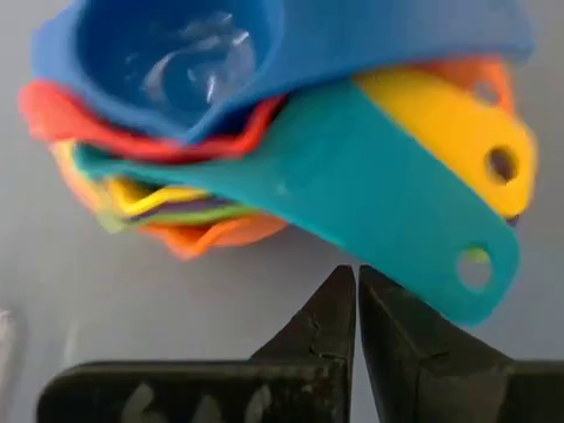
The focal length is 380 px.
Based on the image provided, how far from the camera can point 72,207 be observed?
17.1 centimetres

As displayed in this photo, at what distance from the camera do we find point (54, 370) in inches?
6.12

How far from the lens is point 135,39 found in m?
0.100

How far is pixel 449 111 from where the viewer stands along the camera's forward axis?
0.094 metres

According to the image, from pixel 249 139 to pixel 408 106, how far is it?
4.1 cm

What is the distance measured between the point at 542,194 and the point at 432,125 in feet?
0.270

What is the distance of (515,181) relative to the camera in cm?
9.4

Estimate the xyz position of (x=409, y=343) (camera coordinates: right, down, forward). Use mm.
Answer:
(21, 22, 61)

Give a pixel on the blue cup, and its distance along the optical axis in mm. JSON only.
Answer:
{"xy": [167, 59], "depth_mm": 100}

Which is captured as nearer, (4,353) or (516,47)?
(516,47)

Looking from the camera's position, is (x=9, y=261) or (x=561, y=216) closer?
(x=561, y=216)

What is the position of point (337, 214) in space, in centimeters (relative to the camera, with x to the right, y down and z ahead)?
(1.3, 0.1, 8.6)

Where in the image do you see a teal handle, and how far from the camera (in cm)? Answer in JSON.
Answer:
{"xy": [413, 212], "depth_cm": 8.7}

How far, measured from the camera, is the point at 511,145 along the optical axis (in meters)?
0.094

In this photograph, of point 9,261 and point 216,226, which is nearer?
point 216,226

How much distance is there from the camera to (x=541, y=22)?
0.516 ft

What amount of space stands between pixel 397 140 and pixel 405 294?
3.6cm

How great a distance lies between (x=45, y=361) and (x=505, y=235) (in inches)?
6.71

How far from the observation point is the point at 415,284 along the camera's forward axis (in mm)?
87
